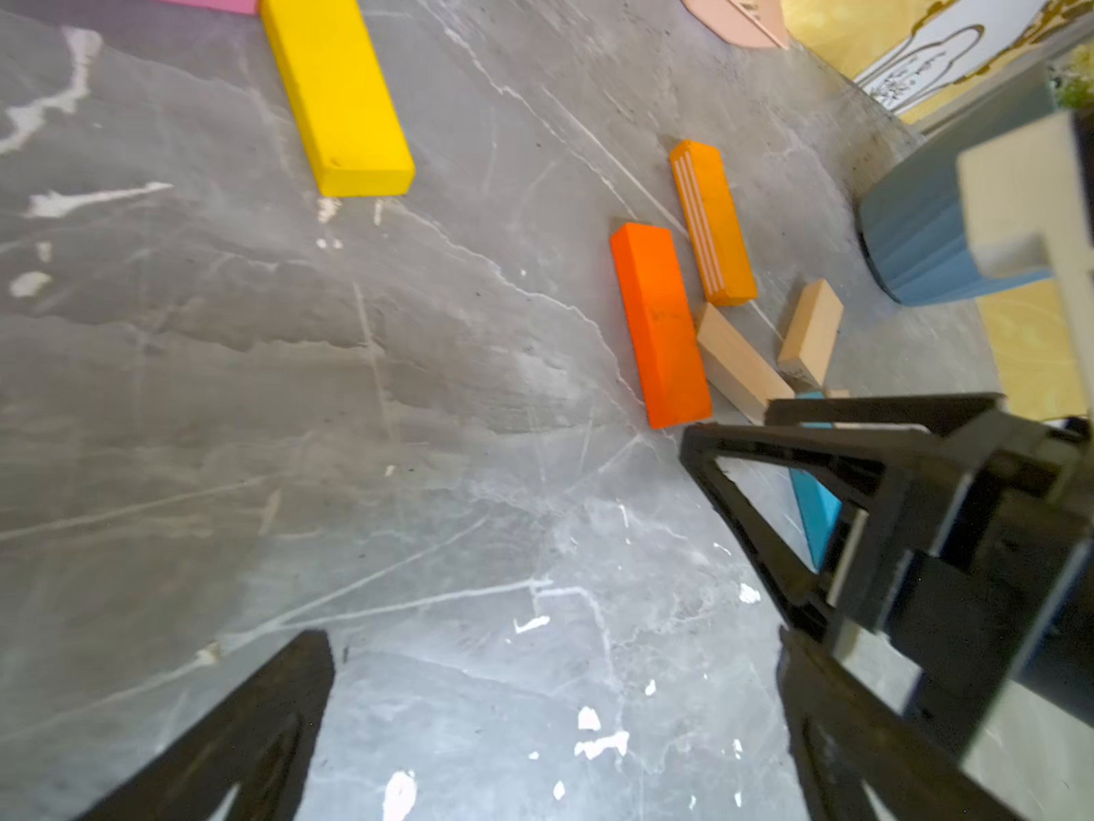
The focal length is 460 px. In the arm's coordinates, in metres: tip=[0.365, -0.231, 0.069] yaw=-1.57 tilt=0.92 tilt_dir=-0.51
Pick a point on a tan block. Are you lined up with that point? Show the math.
Tan block: pixel (812, 332)
Going straight down, the gripper lands at: (444, 622)
Offset right in the picture ≈ 0.217 m
Offset up in the picture ≈ 0.137 m
Picture right, in the arm's axes = (cos(yaw), sin(yaw)) = (cos(-1.57), sin(-1.57)) = (0.001, -1.000)
Picture up, in the arm's axes = (-sin(yaw), cos(yaw)) = (1.000, 0.001)
Move = offset right × picture right + offset up × picture up = 0.217 × (0.001, -1.000) + 0.137 × (1.000, 0.001) = (0.137, -0.217) m
New position = tip + move = (0.365, -0.231) + (0.137, -0.217) = (0.502, -0.448) m
Length of the move = √(0.137² + (-0.217)²) = 0.257 m
Lined up (within 0.02 m)? 0.257 ≥ 0.02, so no
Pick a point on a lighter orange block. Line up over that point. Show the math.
Lighter orange block: pixel (699, 163)
Going straight down, the gripper lands at: (444, 622)
Offset right in the picture ≈ 0.128 m
Offset up in the picture ≈ 0.212 m
Picture right, in the arm's axes = (cos(yaw), sin(yaw)) = (cos(-1.57), sin(-1.57)) = (0.001, -1.000)
Picture up, in the arm's axes = (-sin(yaw), cos(yaw)) = (1.000, 0.001)
Move = offset right × picture right + offset up × picture up = 0.128 × (0.001, -1.000) + 0.212 × (1.000, 0.001) = (0.212, -0.128) m
New position = tip + move = (0.365, -0.231) + (0.212, -0.128) = (0.577, -0.359) m
Length of the move = √(0.212² + (-0.128)²) = 0.248 m
Already lined up (within 0.02 m)? 0.248 ≥ 0.02, so no
